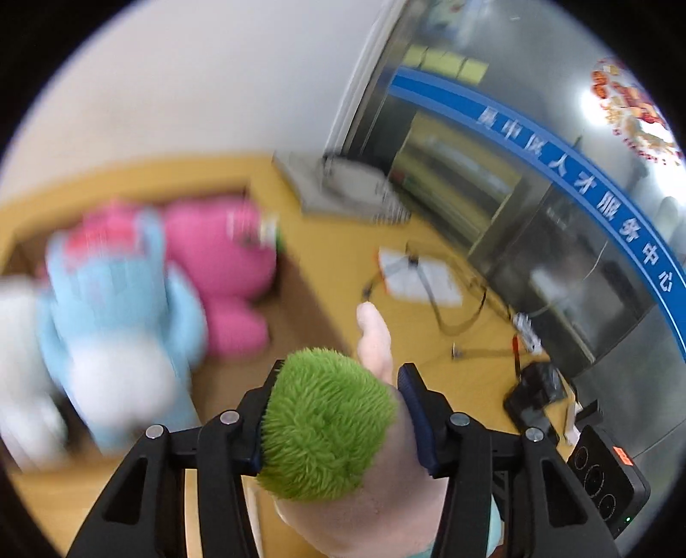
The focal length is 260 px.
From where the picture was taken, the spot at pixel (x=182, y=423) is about 18 cm away.
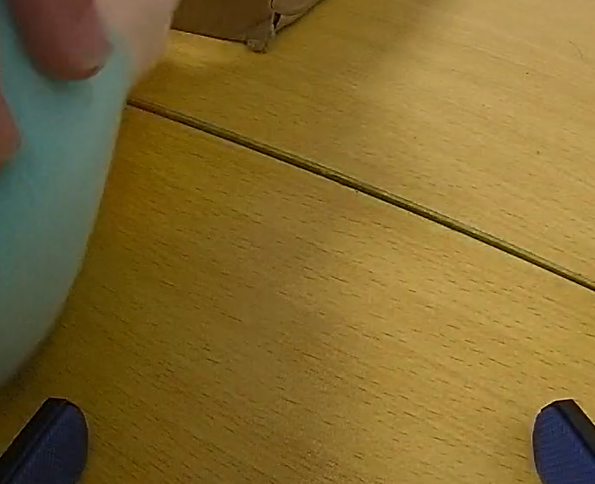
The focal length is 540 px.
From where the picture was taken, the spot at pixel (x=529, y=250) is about 14 cm away.
